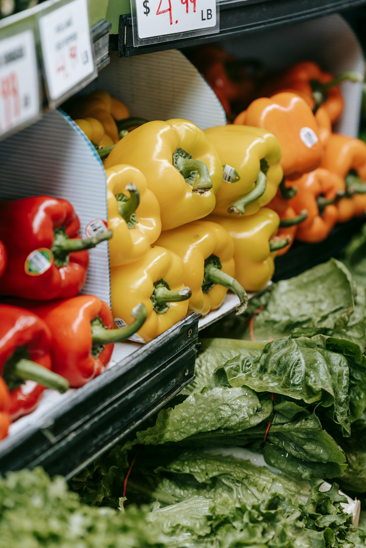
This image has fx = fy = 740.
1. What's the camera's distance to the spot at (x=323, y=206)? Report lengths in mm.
842 millimetres
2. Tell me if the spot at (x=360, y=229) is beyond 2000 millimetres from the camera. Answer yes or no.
No
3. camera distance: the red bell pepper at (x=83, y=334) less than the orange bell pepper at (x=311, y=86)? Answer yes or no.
Yes
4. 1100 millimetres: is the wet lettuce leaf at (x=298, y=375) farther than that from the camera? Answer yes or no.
No
